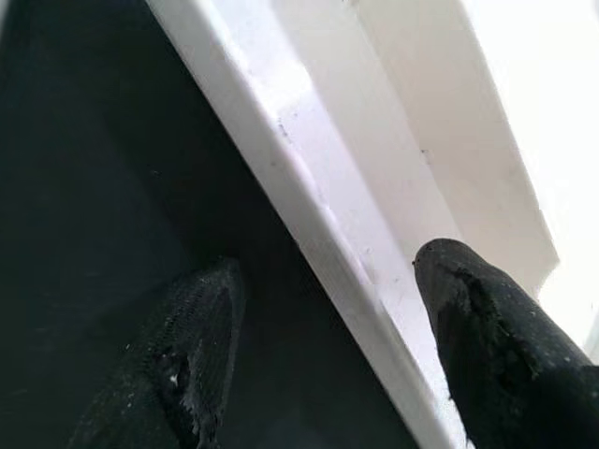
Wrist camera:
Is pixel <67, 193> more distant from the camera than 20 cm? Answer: no
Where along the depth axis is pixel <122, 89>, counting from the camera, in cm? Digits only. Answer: 9.7
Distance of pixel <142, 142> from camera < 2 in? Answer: no
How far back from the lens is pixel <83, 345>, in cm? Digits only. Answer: 9.7
